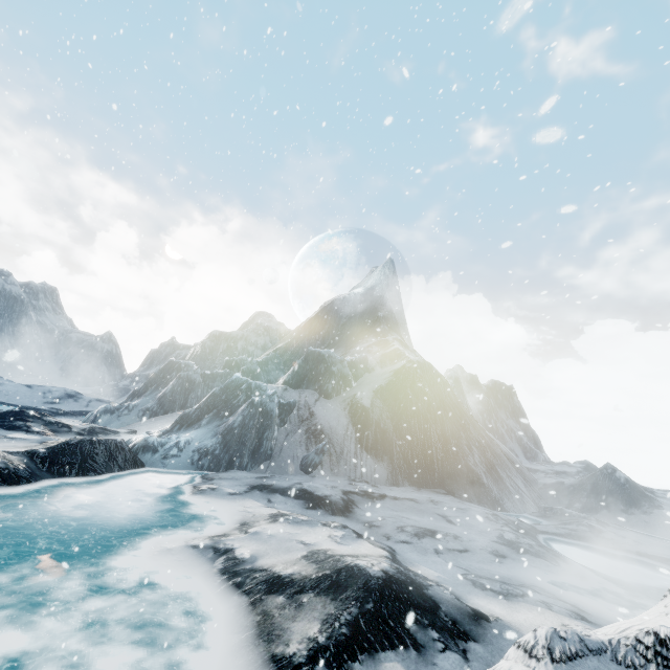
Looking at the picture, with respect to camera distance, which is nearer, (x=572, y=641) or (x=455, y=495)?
(x=572, y=641)

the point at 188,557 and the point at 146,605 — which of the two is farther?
the point at 188,557

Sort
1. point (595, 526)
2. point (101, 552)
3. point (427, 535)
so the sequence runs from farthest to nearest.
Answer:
1. point (595, 526)
2. point (427, 535)
3. point (101, 552)

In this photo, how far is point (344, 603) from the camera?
19.5ft

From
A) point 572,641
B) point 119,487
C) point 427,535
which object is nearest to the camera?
point 572,641

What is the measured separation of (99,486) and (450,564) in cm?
1297

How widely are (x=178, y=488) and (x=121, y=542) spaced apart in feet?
20.0

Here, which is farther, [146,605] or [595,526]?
[595,526]

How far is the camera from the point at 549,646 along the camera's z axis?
174 inches

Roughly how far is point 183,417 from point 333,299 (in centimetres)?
3450

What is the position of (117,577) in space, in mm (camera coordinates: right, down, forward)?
(-4336, 4838, 6688)

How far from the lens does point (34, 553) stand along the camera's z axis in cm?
736

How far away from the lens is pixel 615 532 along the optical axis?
719 inches

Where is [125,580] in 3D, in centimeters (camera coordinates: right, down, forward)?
(-414, 485, 661)

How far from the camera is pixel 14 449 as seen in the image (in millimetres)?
12977

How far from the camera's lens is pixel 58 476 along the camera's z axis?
40.7 feet

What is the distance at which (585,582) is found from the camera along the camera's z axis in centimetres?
1059

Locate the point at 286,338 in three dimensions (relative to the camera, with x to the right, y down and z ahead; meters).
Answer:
(-7.35, 0.55, 50.56)

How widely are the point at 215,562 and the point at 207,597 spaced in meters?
1.17

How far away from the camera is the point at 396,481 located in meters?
21.6

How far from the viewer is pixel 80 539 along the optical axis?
8.38m

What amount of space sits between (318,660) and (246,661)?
1.04m

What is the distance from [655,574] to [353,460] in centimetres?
1454
